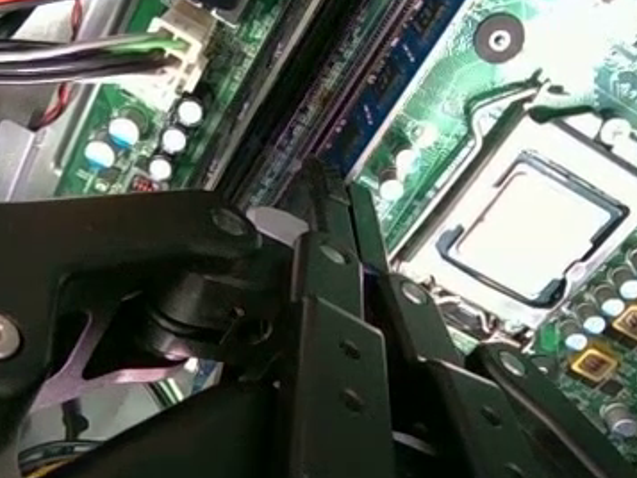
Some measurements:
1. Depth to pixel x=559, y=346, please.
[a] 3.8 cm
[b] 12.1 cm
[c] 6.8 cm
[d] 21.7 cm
[d]
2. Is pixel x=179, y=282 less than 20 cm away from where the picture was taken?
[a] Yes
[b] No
[a]
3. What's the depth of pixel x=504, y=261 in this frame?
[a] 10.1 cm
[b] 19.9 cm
[b]
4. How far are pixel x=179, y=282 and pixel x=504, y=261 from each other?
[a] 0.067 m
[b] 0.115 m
[b]
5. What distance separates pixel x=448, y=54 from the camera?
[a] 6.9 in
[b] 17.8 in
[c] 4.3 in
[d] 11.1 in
[a]
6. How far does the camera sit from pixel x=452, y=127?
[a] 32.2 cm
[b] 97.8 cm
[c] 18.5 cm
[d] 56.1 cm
[c]
